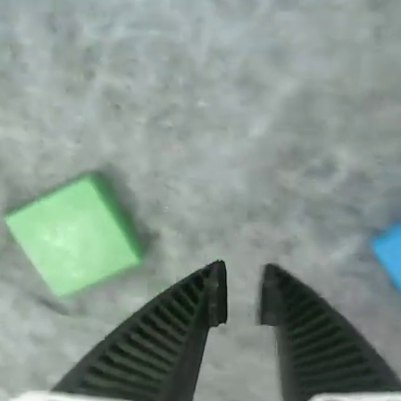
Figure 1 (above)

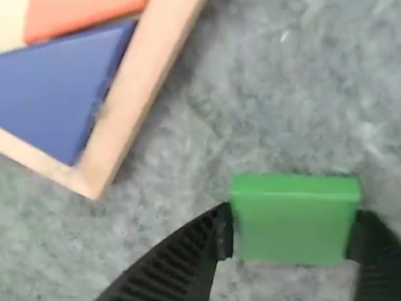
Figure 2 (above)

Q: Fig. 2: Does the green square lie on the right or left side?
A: right
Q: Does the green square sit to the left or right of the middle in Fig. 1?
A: left
